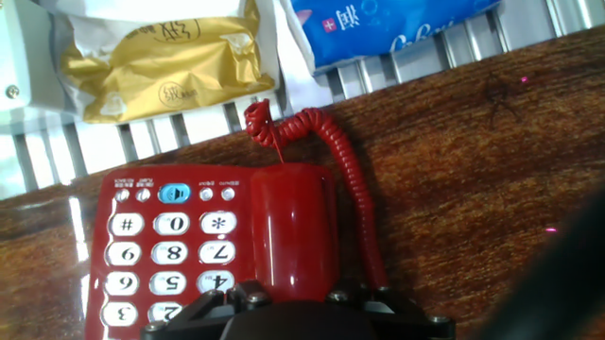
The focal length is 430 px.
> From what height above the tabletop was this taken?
The camera is at 310 millimeters.
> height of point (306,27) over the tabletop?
Its height is 43 millimeters.
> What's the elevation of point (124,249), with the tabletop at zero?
It's 37 millimeters up.
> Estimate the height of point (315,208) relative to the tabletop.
It's 61 millimeters up.
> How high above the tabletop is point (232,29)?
Its height is 54 millimeters.
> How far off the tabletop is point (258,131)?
It's 21 millimeters up.
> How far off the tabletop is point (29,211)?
It's 0 millimeters up.
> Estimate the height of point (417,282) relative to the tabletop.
It's 0 millimeters up.
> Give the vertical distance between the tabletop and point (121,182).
Its height is 22 millimeters.
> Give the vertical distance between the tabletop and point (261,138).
Its height is 18 millimeters.
